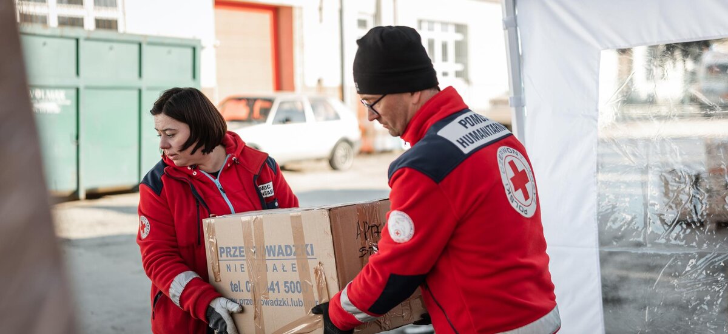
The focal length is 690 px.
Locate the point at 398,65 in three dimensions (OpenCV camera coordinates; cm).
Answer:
(9, -27, 185)

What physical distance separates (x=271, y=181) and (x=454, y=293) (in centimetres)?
108

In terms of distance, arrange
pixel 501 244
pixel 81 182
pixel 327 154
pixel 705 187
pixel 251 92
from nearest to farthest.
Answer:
pixel 501 244, pixel 705 187, pixel 81 182, pixel 327 154, pixel 251 92

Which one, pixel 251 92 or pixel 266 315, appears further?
pixel 251 92

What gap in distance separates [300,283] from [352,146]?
40.6 feet

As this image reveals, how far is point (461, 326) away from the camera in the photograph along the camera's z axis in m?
1.77

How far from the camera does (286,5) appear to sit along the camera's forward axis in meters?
16.8

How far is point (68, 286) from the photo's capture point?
52 cm

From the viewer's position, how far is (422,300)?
237 centimetres

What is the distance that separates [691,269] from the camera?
3.18 m

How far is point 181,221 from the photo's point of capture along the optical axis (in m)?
2.38

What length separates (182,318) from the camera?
2.41 m

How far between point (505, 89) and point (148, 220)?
2136 centimetres

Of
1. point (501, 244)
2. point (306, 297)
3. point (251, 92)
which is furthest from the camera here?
point (251, 92)

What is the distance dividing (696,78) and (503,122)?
1811 centimetres

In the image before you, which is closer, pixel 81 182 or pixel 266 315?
pixel 266 315

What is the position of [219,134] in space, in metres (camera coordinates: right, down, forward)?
(-0.53, -0.12, 2.54)

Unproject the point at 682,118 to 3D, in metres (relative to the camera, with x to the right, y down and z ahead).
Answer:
(1.46, -0.22, 3.18)

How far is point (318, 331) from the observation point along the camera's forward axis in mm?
2133

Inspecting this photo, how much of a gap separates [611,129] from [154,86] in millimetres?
8768

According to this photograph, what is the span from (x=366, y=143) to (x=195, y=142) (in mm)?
15142

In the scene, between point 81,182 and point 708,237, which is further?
point 81,182

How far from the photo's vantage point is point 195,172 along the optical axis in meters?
2.44
